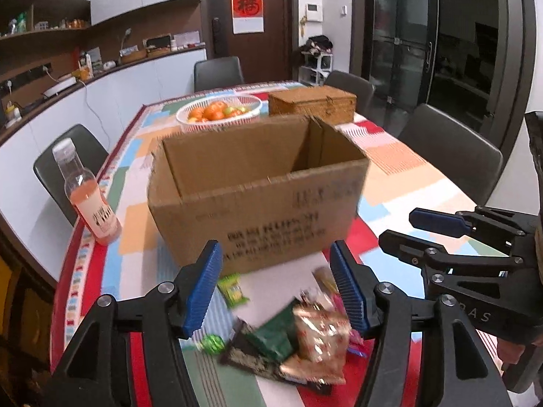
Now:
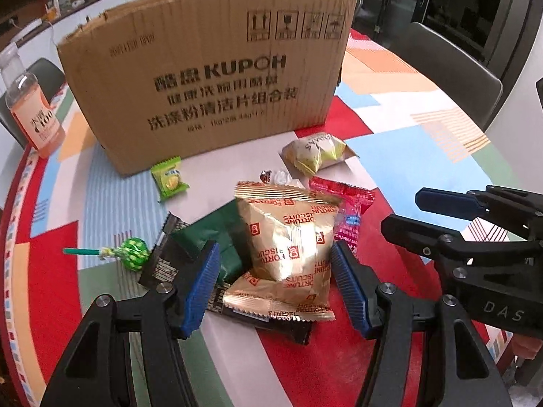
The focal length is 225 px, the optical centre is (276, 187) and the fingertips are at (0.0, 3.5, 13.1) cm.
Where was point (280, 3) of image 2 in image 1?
[316, 183]
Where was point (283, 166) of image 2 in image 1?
[315, 282]
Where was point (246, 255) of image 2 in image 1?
[296, 346]
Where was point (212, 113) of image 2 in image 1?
[266, 251]
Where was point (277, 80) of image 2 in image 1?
[312, 227]
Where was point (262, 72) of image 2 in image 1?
[302, 224]
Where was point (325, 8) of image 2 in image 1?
[348, 178]
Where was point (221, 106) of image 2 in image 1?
[273, 246]
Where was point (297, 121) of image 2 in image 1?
[324, 246]
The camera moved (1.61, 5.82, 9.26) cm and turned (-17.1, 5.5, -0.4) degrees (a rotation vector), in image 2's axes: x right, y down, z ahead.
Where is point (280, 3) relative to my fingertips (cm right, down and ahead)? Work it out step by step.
Match in image 1: (316, 183)
Lens distortion: too large to triangulate
Depth ≈ 11.7 cm
Right of the camera ≈ 0.3 cm
Down from the camera ≈ -12.7 cm
Offset = (right, down, depth) - fingertips = (0.3, -12.7, 11.7) - (0.0, 3.5, 13.1) = (0.3, -16.2, -1.4) cm
Between the fingers? no
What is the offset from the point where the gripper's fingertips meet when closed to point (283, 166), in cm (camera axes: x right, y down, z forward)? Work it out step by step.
Match in image 1: (315, 282)
Lens distortion: too large to triangulate
Depth ≈ 21.3 cm
Right of the camera = (x - centre x) · depth / focal length = (283 - 276) · 21.3 / 225 = 0.7 cm
Down from the camera = (y - centre y) · depth / focal length = (166 - 187) · 21.3 / 225 = -2.0 cm
Offset = (right, down, depth) - fingertips = (0.7, -2.0, 21.3) - (0.0, 3.5, 13.1) = (0.7, -5.5, 8.2) cm
Between the fingers? no
